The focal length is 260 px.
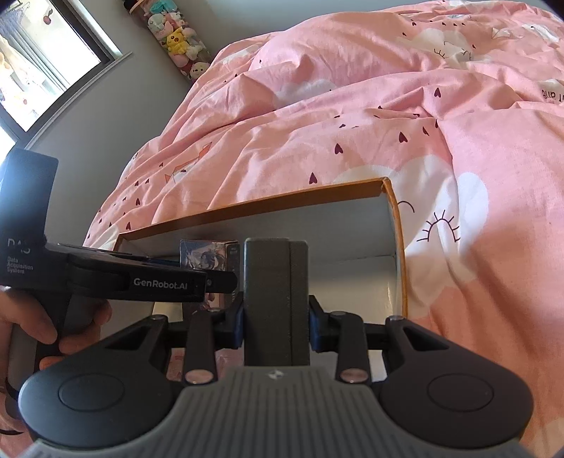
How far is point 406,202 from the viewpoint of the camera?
25.3 cm

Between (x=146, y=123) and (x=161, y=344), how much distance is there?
69.58 inches

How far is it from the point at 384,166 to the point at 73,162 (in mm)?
1461

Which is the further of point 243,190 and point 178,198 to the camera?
point 178,198

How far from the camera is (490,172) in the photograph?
0.164 meters

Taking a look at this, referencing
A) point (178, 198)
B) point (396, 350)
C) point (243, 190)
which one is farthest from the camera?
point (178, 198)

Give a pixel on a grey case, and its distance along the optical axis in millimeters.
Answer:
(277, 299), 116 millimeters

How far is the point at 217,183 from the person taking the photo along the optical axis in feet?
1.236

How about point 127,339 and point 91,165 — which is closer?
point 127,339

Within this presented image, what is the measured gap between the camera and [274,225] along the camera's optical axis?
0.222 metres

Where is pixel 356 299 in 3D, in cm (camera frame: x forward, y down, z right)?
(23.9, 5.8, 7.4)

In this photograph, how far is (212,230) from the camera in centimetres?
24.1

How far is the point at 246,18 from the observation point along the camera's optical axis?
1.354 m

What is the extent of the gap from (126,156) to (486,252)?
1667 millimetres

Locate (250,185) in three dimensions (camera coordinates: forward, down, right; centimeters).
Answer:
(33.3, -6.7, -3.5)

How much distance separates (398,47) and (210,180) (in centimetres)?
40.7

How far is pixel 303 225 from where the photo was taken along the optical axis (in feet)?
0.713

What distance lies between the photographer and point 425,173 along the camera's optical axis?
24.5 centimetres
